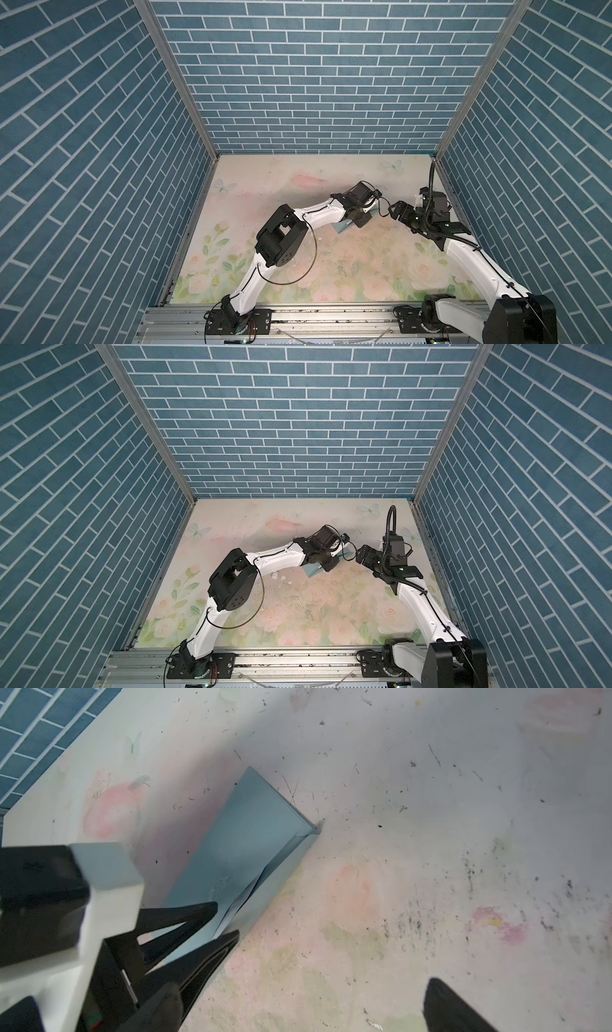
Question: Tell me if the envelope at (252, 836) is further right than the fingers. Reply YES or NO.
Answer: NO.

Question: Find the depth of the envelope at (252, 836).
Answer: Looks like 27.4cm.

